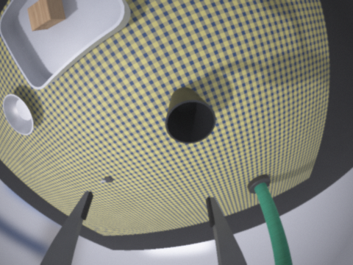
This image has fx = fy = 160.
Operator: In three-dimensional space, how far apart are the bowl at 18,113 and the block at 45,14, in centimetres?
Robot: 30 cm
Operator: What's the camera depth reading for the surface at 178,156, in centimetres?
Robot: 39 cm
Operator: Estimate depth: the cup at 189,117. [centimetres]
Robot: 30 cm
Operator: how far between the key at 107,179 and the cup at 189,117
[centimetres]
Robot: 32 cm
Operator: What is the distance between the camera and the surface at 199,20, in centimetres?
Robot: 22 cm
Operator: Tell me: the tray at 60,36 or the bowl at 18,113, which is nearer the camera?
Robot: the tray
